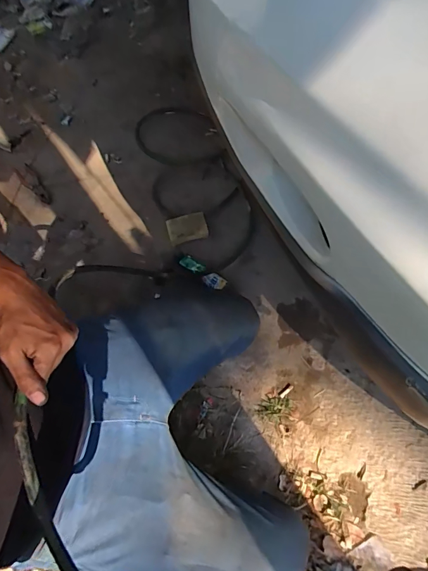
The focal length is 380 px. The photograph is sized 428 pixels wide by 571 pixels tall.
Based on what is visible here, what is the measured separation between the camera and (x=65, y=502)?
20.30 inches

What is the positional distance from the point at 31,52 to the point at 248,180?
4.991ft

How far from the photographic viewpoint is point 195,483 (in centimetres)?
59.4

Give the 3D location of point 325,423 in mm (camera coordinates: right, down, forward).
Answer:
(235, 291, 804)

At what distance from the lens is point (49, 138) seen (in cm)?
131.2

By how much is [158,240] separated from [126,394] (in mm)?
545

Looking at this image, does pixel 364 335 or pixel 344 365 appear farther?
pixel 344 365

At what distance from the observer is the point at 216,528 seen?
22.12 inches

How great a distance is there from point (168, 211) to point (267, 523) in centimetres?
83.4

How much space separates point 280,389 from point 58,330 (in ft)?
1.761

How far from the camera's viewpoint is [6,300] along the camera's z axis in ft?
1.475

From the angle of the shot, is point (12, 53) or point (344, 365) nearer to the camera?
point (344, 365)

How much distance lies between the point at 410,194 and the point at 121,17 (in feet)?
6.092

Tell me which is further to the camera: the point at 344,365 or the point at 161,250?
the point at 161,250

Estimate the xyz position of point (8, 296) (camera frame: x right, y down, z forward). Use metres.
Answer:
(-0.243, 0.013, 0.451)

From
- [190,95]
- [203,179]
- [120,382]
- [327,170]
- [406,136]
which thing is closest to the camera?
[406,136]

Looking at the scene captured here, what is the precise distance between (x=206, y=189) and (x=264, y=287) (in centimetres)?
38.0

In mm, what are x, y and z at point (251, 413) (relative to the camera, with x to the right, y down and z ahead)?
(80, 272, 812)

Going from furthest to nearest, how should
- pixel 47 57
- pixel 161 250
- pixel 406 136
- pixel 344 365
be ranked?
pixel 47 57 → pixel 161 250 → pixel 344 365 → pixel 406 136

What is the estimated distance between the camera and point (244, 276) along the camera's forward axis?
99.4 cm

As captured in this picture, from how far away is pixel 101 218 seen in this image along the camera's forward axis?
111.4 cm

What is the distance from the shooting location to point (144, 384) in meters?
0.629

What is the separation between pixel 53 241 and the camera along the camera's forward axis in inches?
42.33
